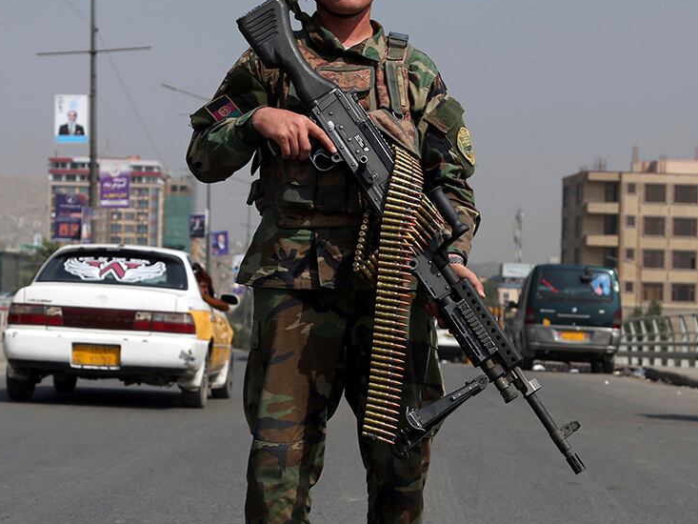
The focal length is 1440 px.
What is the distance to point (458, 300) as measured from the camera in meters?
3.83

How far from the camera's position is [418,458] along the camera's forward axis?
12.5 ft

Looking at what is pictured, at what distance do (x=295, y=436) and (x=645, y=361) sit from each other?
34309 mm

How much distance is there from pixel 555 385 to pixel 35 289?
11.9 metres

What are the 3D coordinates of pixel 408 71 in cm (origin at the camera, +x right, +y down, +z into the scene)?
(16, -52, 392)

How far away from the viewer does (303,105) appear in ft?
12.5

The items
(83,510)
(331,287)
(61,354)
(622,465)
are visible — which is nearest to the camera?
(331,287)

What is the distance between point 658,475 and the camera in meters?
9.26

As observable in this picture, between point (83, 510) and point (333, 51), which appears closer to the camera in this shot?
point (333, 51)

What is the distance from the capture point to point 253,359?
12.5ft

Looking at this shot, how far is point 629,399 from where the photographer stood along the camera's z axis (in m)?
20.0

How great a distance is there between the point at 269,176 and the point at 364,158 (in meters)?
0.30

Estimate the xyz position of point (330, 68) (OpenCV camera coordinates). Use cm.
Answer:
(-5, -52, 389)

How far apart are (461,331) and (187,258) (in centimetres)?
1037

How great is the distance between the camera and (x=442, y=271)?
377cm

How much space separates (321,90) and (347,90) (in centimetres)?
10

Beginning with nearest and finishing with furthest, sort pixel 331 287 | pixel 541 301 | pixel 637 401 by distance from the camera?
1. pixel 331 287
2. pixel 637 401
3. pixel 541 301

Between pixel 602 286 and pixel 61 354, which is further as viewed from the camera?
pixel 602 286

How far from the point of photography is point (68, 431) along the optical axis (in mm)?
10910

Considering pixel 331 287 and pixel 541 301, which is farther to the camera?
pixel 541 301

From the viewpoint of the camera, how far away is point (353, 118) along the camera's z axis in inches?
147

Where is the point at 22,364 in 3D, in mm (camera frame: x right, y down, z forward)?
(-3043, 953, 13434)

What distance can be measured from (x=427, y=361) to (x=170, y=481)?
4.29m
